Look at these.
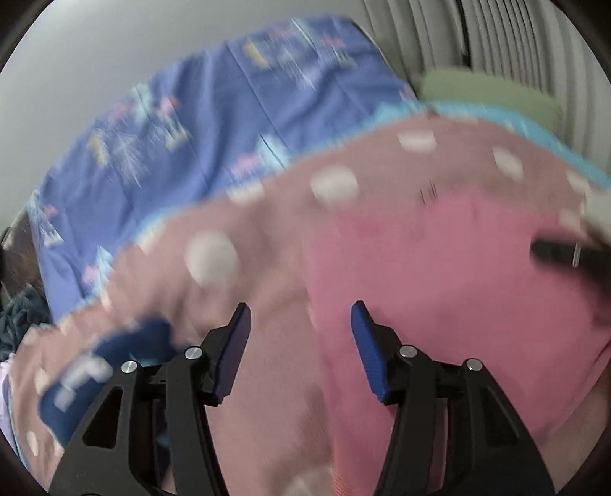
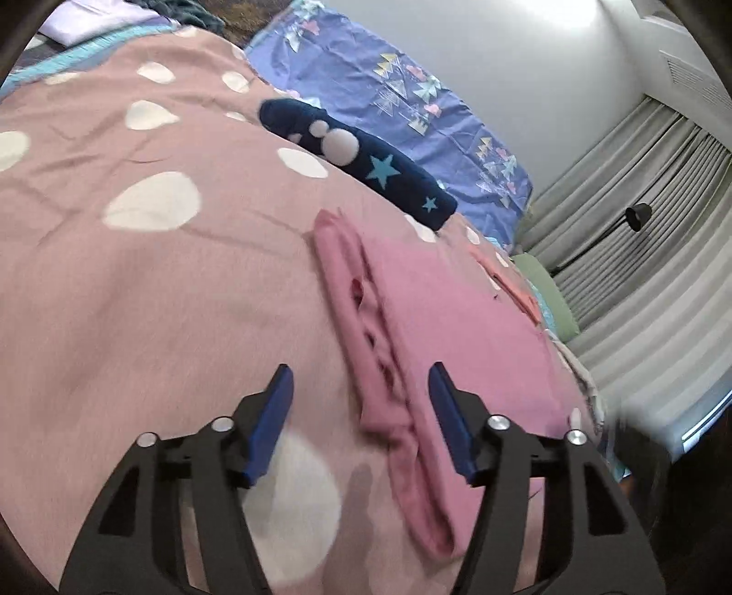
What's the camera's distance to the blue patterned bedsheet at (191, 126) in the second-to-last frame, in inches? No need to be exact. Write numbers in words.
twenty-one inches
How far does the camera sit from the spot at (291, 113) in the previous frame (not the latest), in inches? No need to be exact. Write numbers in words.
twenty-four inches
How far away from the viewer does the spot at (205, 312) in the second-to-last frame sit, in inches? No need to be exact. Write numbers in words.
ten inches
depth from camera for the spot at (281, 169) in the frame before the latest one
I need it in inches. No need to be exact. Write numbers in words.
seventeen inches
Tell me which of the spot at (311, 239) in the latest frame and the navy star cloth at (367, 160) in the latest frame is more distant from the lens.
the navy star cloth at (367, 160) in the latest frame
